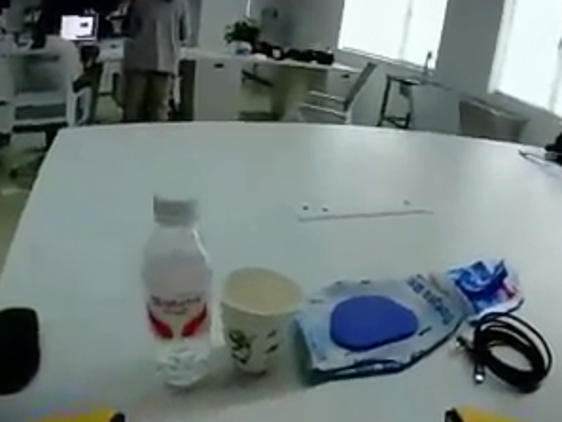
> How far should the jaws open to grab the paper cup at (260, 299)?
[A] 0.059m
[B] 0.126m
A
